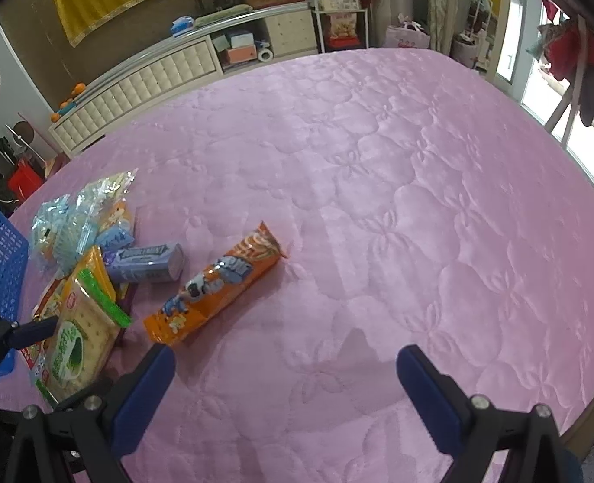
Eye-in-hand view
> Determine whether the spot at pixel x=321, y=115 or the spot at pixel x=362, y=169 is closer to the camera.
The spot at pixel x=362, y=169, I think.
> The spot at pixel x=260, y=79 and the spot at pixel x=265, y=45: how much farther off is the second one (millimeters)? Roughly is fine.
My estimate is 820 mm.
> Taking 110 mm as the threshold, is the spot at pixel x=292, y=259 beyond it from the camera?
Yes.
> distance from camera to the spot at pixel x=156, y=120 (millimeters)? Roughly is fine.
The depth is 344 mm.
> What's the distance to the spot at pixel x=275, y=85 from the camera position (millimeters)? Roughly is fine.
Roughly 326 mm from the viewpoint.
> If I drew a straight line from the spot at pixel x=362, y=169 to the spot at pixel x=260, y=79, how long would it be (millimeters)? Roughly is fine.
About 256 mm, straight-line.
